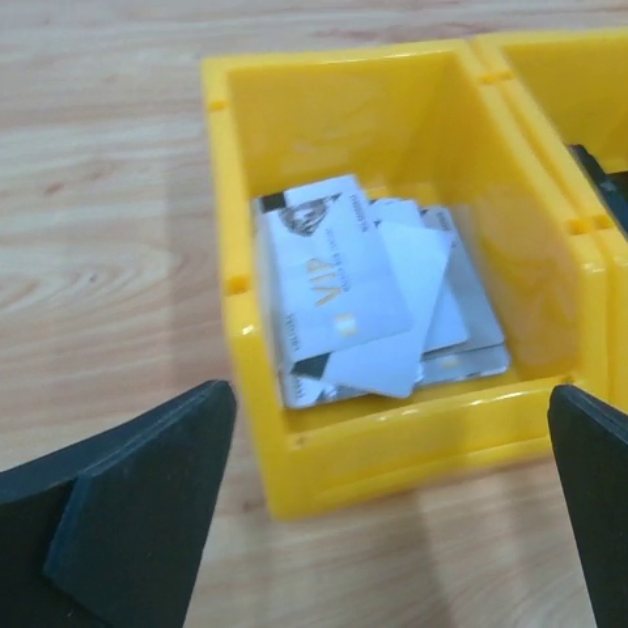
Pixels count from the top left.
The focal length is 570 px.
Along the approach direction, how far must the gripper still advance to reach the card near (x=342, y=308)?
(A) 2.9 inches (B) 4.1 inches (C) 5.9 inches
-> A
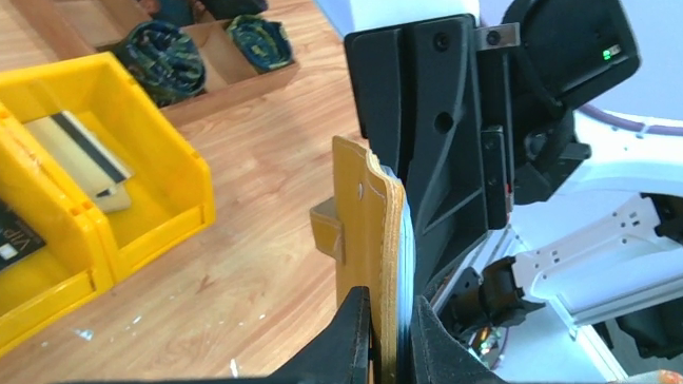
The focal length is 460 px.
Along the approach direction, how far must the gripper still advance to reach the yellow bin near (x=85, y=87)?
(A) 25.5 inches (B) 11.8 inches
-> B
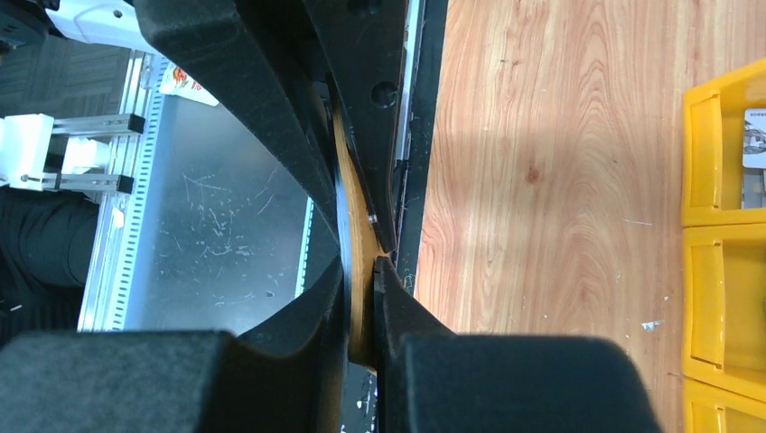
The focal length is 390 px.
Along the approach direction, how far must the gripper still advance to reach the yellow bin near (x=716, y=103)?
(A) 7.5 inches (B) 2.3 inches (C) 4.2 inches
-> A
